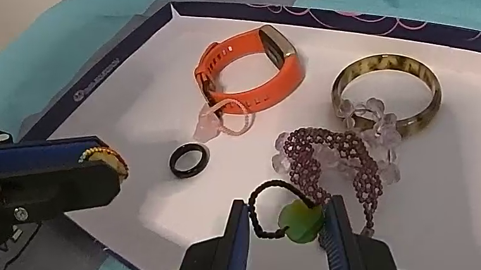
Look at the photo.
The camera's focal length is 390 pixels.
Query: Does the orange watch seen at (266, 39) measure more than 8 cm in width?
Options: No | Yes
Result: No
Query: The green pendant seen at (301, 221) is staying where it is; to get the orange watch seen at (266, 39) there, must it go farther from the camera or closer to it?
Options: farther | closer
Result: closer
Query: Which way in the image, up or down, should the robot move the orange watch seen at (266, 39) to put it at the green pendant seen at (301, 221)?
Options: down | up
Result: down
